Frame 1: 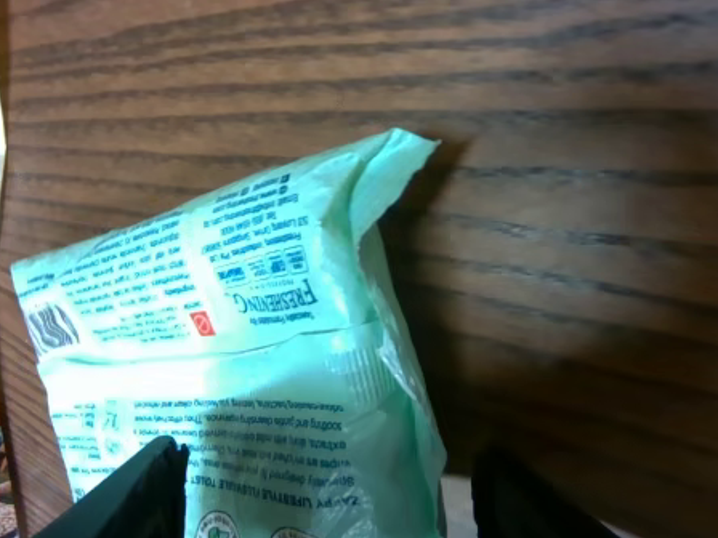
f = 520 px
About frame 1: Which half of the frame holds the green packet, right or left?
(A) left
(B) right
A
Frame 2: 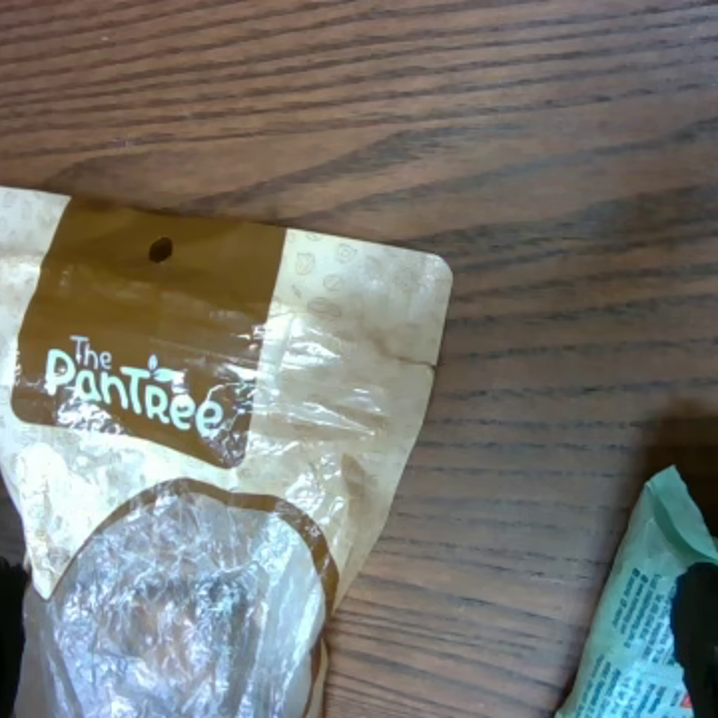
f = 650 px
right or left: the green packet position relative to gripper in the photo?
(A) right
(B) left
A
